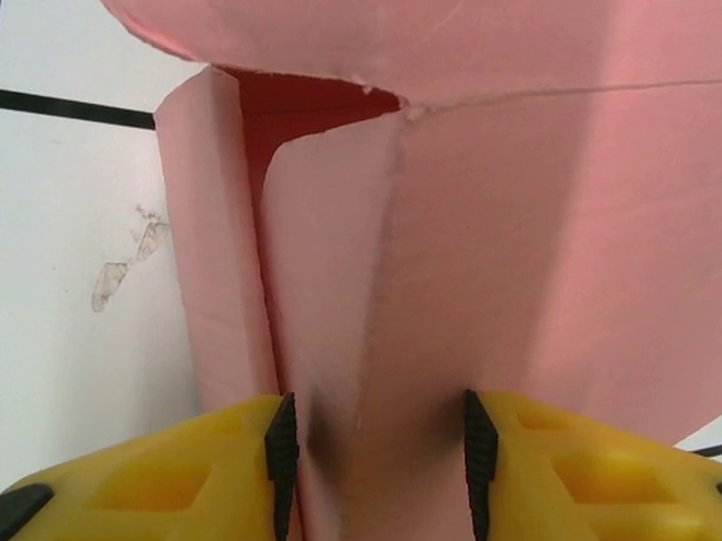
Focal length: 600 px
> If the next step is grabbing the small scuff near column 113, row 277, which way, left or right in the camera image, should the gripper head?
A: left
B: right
A
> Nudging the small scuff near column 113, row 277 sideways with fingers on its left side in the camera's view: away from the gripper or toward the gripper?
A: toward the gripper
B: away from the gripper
A
